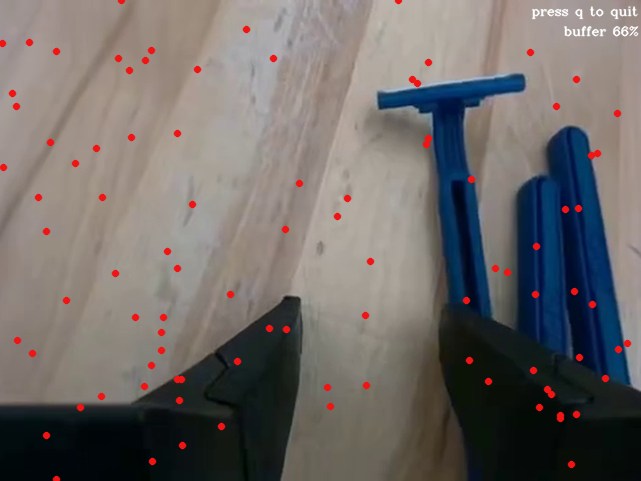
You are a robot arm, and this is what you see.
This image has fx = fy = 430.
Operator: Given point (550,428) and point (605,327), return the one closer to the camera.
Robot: Point (550,428)
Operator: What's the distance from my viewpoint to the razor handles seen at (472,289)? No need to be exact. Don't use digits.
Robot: Eleven centimetres
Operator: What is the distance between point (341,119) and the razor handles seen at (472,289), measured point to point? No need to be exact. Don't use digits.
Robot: Six centimetres
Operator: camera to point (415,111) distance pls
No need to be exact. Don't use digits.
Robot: Twelve centimetres
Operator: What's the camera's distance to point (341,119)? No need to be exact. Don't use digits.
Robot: Twelve centimetres
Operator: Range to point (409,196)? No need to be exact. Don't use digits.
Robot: Twelve centimetres
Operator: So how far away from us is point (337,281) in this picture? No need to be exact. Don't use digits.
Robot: Eleven centimetres
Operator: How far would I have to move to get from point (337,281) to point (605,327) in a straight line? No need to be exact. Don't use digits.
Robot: Seven centimetres
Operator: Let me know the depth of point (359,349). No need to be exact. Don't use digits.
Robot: Ten centimetres
